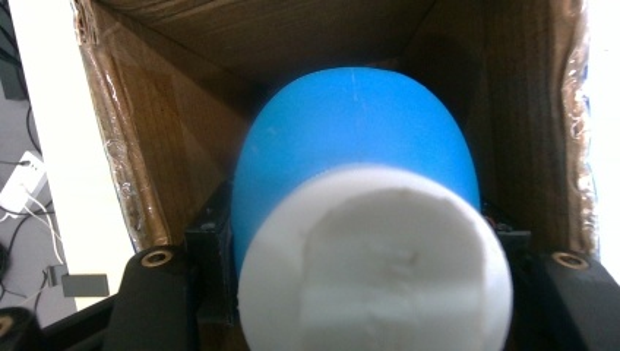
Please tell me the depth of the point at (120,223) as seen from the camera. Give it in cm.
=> I'd say 27.6 centimetres.
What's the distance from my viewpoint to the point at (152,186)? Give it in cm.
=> I'd estimate 8.0 centimetres.
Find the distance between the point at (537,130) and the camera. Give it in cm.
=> 7.2 centimetres or so.
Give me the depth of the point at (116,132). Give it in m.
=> It's 0.072 metres away.
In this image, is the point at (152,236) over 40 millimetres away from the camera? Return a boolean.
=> True
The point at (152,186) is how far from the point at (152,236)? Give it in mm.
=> It's about 15 millimetres.
